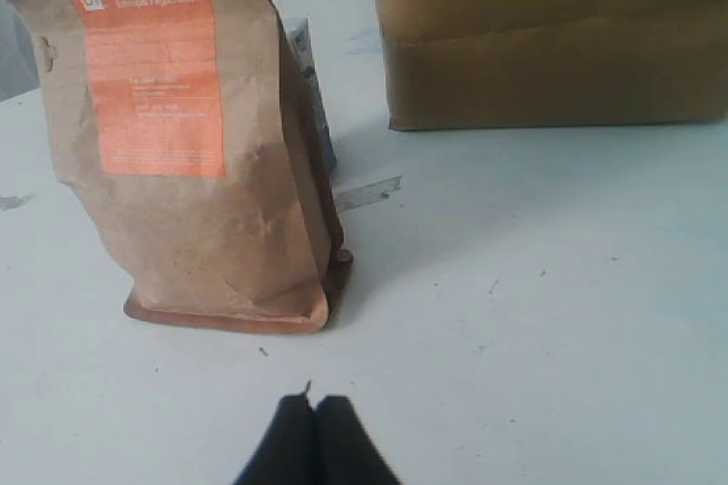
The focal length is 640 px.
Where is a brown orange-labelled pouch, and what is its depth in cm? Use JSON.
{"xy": [184, 138], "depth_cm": 27.5}
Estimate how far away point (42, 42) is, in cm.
28.6
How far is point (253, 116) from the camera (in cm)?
26.0
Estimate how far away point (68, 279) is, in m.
0.405
